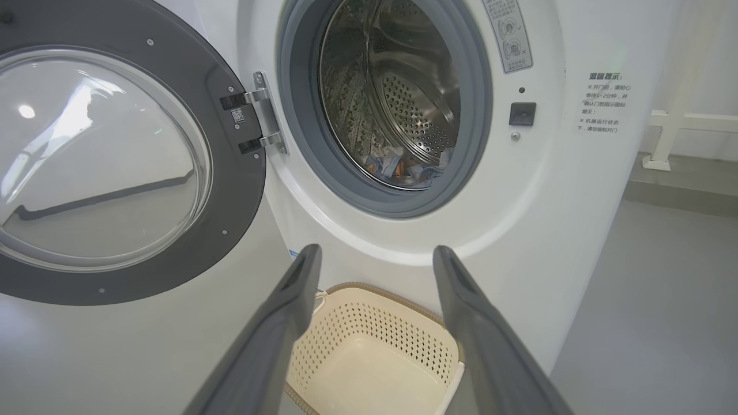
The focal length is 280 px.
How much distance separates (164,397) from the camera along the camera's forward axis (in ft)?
1.764

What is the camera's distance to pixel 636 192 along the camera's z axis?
788 millimetres

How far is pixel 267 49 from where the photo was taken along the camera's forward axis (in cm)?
41.0

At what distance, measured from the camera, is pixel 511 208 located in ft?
1.030

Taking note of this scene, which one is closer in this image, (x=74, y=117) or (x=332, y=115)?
(x=74, y=117)

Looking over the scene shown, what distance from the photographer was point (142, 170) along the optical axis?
14.83 inches

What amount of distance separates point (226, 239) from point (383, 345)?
36.3 centimetres

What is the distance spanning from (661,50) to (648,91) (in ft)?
0.090

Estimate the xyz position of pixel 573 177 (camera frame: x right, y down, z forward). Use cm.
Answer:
(18.7, -2.8, 25.1)

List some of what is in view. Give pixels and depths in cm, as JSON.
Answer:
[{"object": "clothes", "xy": [401, 167], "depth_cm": 57.9}, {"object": "basket", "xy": [374, 328], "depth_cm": 56.4}]

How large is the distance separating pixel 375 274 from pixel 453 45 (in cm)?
38.0

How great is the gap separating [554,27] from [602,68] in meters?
0.049

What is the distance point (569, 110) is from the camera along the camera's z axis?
0.749ft

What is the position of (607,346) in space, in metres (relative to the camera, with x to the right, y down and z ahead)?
(0.440, 0.254, 0.496)

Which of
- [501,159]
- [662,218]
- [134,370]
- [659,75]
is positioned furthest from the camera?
[662,218]

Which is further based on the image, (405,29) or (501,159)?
(405,29)

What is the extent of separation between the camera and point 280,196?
1.874 feet

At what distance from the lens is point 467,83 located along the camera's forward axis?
277 millimetres
